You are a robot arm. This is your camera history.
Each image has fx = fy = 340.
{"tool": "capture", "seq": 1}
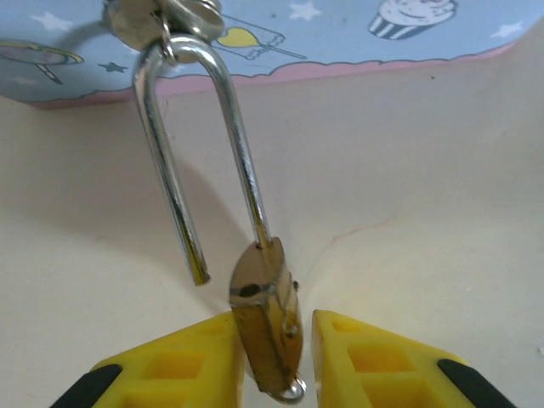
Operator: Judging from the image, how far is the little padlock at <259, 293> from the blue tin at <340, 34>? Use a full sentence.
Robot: A string stretched from the little padlock at <259, 293> to the blue tin at <340, 34> would measure 6.5 centimetres.
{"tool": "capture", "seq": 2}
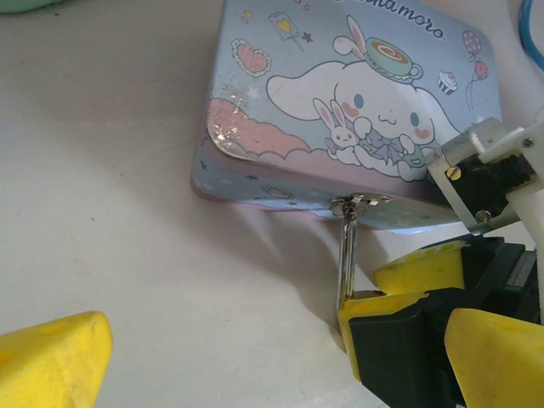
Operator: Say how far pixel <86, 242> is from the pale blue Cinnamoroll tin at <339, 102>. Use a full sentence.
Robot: Measured point to point, pixel <86, 242> and the pale blue Cinnamoroll tin at <339, 102> are 14.8 centimetres apart.
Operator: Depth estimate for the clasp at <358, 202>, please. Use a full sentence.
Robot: In this image, the depth of the clasp at <358, 202> is roughly 17.4 centimetres.
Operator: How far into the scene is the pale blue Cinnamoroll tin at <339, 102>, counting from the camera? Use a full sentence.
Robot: The image puts the pale blue Cinnamoroll tin at <339, 102> at a depth of 16.2 centimetres.
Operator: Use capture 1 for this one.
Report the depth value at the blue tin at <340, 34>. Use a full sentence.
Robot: Measured from the camera, the blue tin at <340, 34> is 8.2 centimetres away.
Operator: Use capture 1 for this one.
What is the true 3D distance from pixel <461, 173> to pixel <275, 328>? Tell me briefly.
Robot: As the crow flies, pixel <461, 173> to pixel <275, 328> is 6.9 centimetres.
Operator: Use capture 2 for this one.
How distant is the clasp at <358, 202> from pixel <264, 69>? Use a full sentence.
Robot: The direct distance between pixel <264, 69> and the clasp at <358, 202> works out to 8.1 centimetres.
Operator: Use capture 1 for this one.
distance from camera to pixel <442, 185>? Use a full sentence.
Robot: Judging by eye, pixel <442, 185> is 9.7 centimetres from the camera.
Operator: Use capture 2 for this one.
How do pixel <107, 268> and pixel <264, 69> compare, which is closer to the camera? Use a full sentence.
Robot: Comparing pixel <107, 268> with pixel <264, 69>, the nearer to the camera is pixel <264, 69>.
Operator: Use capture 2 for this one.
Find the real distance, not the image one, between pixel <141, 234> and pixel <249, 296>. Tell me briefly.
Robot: Going straight from pixel <141, 234> to pixel <249, 296> covers 7.1 centimetres.
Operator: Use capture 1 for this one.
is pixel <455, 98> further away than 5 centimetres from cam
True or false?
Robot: True.
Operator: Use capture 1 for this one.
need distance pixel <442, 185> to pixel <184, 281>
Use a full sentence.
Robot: A string stretched from pixel <442, 185> to pixel <184, 281> would measure 8.7 centimetres.
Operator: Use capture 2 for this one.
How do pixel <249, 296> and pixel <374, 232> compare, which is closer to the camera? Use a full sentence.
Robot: Checking pixel <249, 296> against pixel <374, 232>, the one with less depth is pixel <249, 296>.
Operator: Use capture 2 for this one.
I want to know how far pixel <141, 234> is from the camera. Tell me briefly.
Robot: Measured from the camera, pixel <141, 234> is 18.5 centimetres away.
